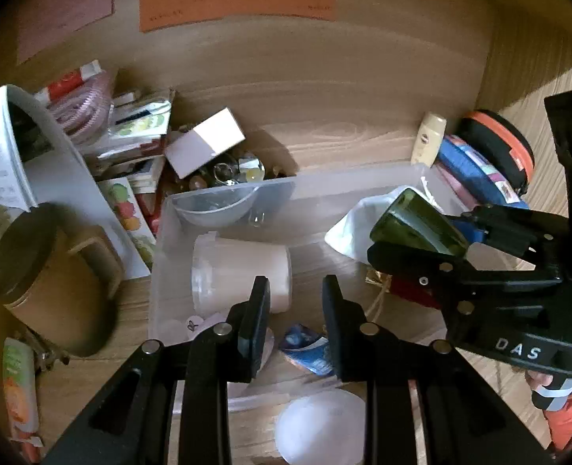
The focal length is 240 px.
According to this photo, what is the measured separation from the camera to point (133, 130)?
0.143 metres

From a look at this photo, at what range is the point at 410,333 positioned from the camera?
0.587 feet

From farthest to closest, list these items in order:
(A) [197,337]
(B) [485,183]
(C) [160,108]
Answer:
1. (B) [485,183]
2. (C) [160,108]
3. (A) [197,337]

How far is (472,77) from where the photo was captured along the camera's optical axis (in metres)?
0.262

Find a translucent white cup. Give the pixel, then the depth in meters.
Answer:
[240, 273], 0.156 meters

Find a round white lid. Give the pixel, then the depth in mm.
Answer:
(321, 427), 113 mm

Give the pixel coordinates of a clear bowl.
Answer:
[214,206]

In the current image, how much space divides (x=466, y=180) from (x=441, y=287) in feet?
0.938

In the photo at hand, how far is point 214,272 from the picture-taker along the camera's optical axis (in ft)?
0.492

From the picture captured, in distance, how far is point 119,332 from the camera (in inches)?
6.82

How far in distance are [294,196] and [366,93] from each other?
7.37 inches

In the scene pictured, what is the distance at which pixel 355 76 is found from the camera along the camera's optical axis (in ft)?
0.815

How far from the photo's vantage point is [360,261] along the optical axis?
219 mm

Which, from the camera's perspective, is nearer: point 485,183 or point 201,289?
point 201,289

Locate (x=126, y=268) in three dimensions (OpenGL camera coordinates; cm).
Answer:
(-15.8, -3.7, -20.2)

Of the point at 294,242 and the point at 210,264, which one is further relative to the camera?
the point at 294,242

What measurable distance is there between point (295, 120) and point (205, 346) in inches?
10.74

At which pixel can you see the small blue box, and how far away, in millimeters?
(307, 348), 163 millimeters

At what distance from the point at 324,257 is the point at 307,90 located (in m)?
0.193

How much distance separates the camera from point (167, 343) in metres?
0.114

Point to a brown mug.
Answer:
(45,283)

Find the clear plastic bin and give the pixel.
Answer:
(337, 182)

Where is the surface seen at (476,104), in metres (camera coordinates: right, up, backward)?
(0.357, 0.237, -0.303)
